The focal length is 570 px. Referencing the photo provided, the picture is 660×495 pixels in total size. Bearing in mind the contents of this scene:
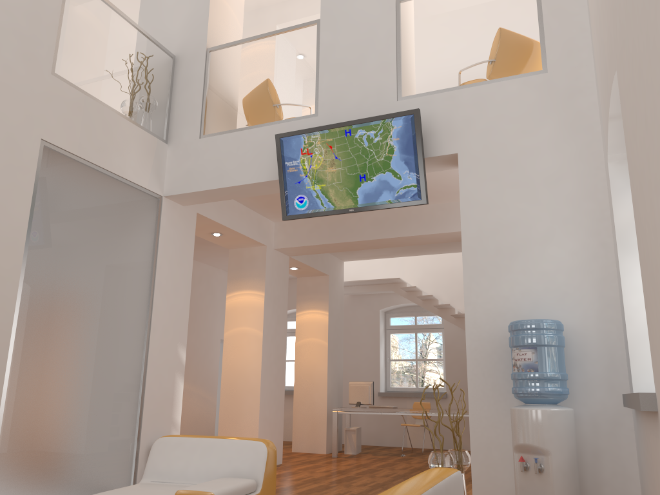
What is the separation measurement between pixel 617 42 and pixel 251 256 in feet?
19.9

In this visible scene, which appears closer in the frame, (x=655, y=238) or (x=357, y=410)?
(x=655, y=238)

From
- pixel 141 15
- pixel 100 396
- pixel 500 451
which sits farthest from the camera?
pixel 141 15

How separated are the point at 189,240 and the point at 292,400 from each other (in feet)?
20.9

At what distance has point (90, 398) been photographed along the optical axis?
16.5ft

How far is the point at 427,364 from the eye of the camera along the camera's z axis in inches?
514

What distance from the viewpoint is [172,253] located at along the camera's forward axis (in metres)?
6.20

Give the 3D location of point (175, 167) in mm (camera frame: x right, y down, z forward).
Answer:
(-1664, -858, 6163)

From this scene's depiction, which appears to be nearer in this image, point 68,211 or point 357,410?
point 68,211

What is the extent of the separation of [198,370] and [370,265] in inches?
159

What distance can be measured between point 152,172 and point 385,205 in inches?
102

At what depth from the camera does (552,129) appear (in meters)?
4.64

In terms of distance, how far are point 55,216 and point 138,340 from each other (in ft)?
4.89

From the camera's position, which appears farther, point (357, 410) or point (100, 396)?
point (357, 410)

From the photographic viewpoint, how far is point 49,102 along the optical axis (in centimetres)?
487

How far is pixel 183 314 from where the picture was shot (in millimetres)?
6285

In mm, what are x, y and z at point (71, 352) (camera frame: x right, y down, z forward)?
(-2211, 895, 4883)

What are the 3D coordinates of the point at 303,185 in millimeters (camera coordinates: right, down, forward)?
(-248, -571, 5304)

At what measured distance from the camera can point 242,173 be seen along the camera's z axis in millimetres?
5786

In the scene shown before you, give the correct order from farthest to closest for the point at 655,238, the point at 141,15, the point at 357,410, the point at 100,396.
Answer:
the point at 357,410
the point at 141,15
the point at 100,396
the point at 655,238

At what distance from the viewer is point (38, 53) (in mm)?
4814

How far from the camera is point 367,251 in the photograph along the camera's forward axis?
10.0 meters

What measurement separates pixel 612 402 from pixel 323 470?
437 centimetres
